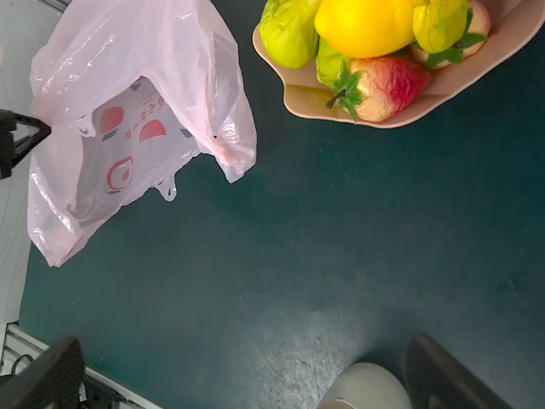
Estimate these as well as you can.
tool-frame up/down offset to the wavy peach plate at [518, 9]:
79 mm up
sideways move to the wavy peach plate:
200 mm right
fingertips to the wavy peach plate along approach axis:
200 mm
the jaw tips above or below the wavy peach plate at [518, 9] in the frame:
below
